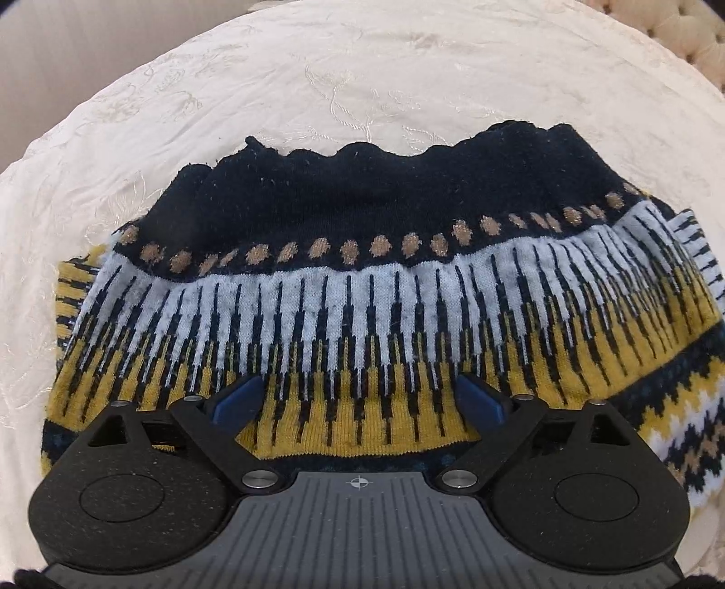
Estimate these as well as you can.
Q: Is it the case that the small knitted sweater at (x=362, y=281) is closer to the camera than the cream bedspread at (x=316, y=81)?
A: yes
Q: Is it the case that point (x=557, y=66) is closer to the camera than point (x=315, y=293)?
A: no
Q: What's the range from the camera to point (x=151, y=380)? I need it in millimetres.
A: approximately 116 mm
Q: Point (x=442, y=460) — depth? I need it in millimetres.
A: approximately 98 mm
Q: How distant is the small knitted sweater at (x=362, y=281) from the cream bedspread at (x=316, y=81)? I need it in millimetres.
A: approximately 202 mm
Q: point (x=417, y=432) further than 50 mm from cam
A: yes
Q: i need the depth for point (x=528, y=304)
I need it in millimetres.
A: approximately 122 mm
